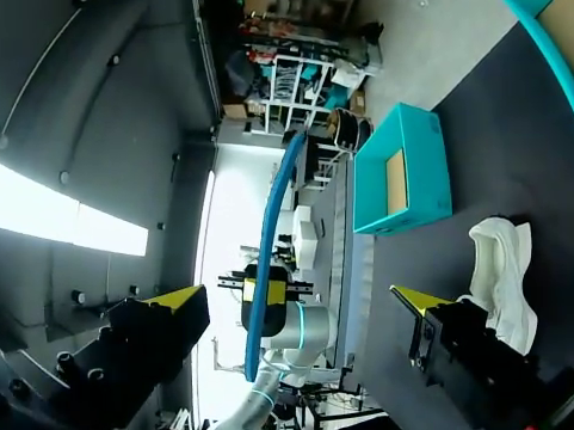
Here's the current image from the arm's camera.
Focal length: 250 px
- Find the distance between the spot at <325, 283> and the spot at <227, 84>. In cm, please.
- 447.2cm
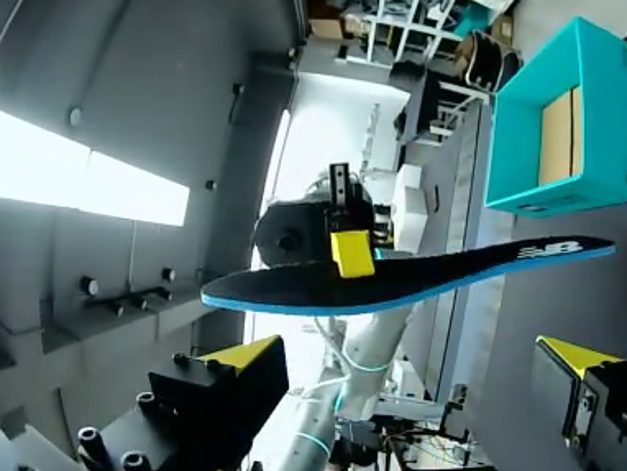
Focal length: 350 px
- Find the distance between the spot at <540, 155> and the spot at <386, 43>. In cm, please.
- 452.8cm
